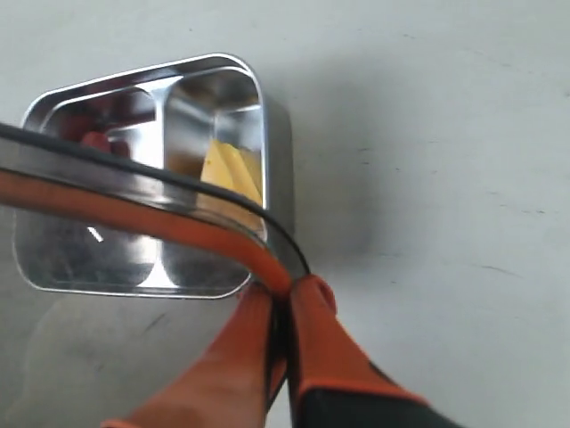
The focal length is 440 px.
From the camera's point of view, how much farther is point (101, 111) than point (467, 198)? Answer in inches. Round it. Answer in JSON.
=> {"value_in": 4}
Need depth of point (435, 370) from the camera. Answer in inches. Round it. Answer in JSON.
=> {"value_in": 10}
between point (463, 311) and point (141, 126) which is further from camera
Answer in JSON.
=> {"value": "point (141, 126)"}
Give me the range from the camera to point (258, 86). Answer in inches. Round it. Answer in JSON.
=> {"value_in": 10}
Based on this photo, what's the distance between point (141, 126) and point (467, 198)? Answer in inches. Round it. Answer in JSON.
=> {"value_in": 10}
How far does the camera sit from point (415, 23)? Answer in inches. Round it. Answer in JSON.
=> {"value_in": 11}
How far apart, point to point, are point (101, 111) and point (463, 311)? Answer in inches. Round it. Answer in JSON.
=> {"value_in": 12}
